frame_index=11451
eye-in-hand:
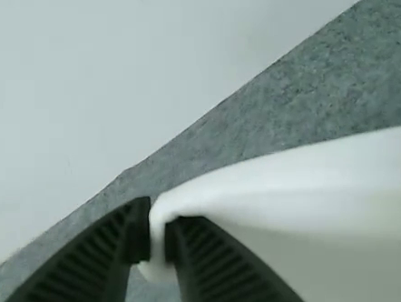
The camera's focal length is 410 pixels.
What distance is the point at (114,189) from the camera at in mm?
447
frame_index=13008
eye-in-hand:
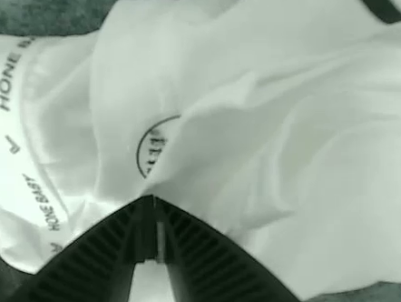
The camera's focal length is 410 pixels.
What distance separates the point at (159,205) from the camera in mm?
122
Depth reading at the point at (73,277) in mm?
93
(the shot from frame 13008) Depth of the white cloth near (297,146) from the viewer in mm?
118
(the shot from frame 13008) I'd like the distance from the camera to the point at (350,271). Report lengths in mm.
138
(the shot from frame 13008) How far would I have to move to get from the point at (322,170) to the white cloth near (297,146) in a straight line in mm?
12
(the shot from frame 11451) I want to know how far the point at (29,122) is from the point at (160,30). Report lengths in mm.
151
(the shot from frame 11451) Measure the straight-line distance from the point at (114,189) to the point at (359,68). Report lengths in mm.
272
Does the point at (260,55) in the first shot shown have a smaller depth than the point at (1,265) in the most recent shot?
no
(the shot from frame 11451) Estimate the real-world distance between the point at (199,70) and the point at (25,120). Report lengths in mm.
172
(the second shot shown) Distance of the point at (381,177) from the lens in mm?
126
